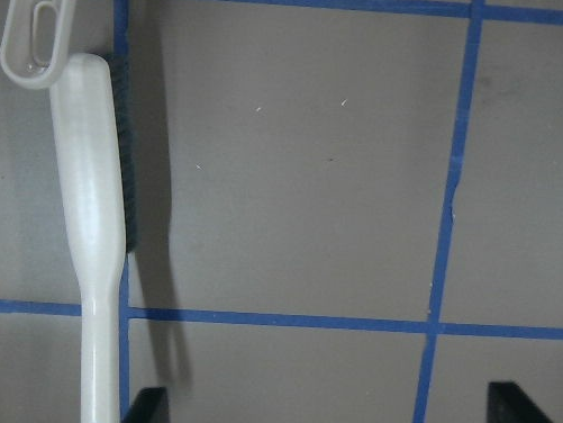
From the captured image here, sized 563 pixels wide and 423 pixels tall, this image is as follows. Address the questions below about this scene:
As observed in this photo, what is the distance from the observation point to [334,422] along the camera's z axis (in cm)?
43.5

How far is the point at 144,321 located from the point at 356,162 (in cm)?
20.5

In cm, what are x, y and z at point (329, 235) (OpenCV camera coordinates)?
(3.7, 1.8, 39.7)

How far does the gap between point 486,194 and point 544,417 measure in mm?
289

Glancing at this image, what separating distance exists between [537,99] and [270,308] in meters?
0.252

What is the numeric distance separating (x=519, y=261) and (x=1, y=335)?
410 millimetres

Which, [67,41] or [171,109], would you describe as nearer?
[67,41]

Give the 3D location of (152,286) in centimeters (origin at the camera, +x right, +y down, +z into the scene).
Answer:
(-10.0, 5.8, 40.5)

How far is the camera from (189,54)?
363 mm

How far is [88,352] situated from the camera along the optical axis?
0.337 m

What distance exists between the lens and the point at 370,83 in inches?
14.55

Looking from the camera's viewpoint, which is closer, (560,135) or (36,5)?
(36,5)

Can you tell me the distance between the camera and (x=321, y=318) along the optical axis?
413mm

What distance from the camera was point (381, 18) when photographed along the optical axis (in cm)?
35.9

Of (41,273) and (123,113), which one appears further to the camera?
(41,273)

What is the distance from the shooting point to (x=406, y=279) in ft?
1.332

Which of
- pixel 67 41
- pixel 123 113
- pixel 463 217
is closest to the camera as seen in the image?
pixel 67 41

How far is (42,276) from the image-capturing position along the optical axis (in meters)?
0.401

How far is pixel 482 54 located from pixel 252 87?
0.538 ft

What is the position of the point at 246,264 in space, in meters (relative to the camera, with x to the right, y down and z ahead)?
(-0.027, 0.041, 0.402)

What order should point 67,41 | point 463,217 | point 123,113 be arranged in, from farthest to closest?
point 463,217, point 123,113, point 67,41

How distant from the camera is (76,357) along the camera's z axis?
41.8cm

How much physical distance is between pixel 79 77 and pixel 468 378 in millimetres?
368
